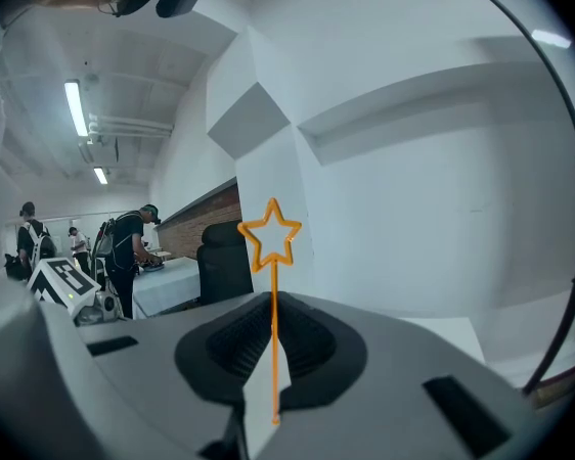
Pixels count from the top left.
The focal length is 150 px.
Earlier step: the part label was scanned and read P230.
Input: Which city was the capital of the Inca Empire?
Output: Cusco
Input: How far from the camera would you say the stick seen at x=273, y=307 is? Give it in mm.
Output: 104
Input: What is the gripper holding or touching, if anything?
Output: An orange wand with a star-shaped outline
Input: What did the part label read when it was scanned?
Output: P230
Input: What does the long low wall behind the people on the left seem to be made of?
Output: It seems to be made of brown brick.
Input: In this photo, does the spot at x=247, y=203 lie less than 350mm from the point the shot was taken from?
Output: Nope
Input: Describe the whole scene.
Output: A dark-tipped gripper is in the foreground with a thin orange piece topped by a star outline. Behind it is a white-walled room with a dark chair and a covered table. On the left, several people are standing under ceiling lights, one of them leaning over the table.
